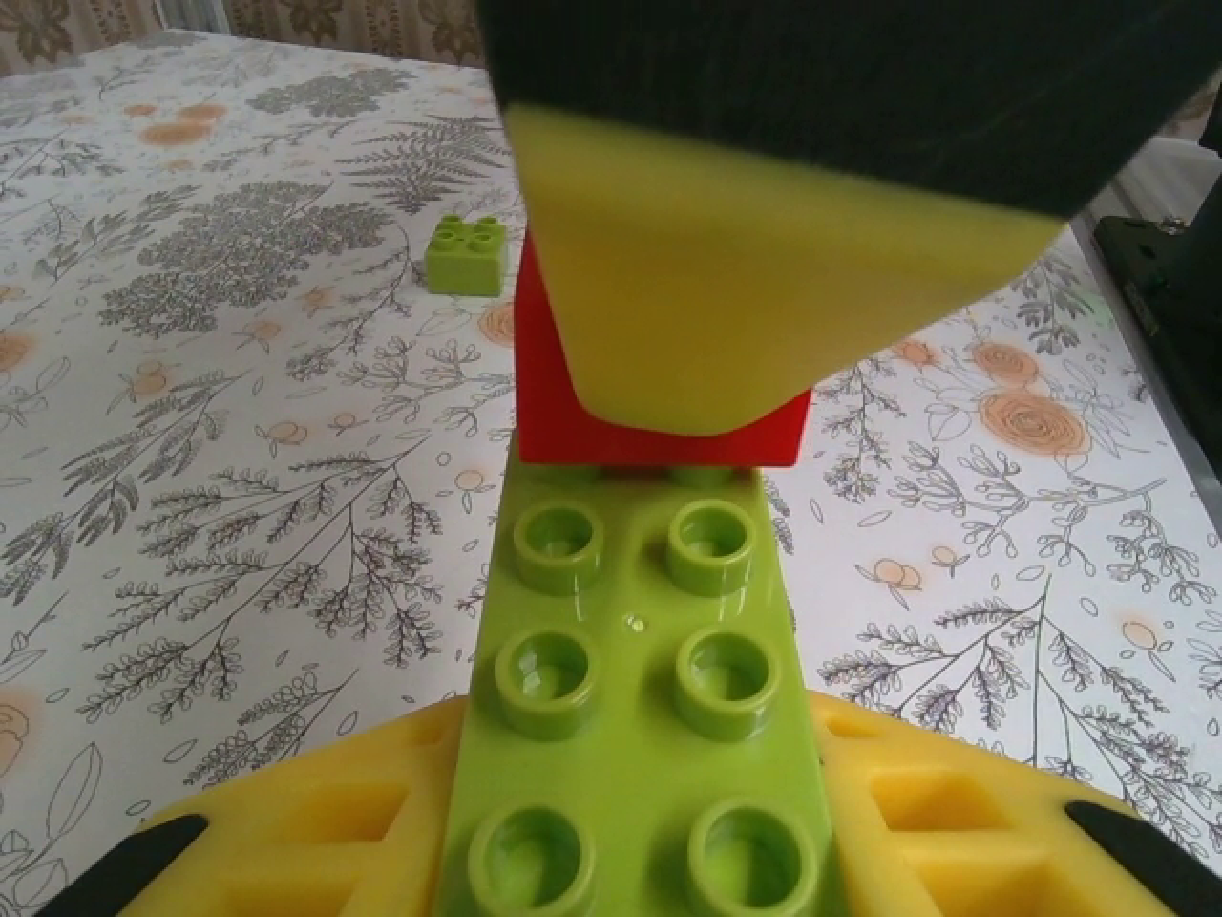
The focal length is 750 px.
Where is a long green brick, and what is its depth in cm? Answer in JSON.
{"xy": [640, 650], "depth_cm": 7.1}
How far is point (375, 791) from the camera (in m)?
0.070
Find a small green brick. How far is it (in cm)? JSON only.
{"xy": [466, 255], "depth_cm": 31.5}
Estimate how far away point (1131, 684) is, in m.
0.196
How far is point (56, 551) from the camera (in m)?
0.210
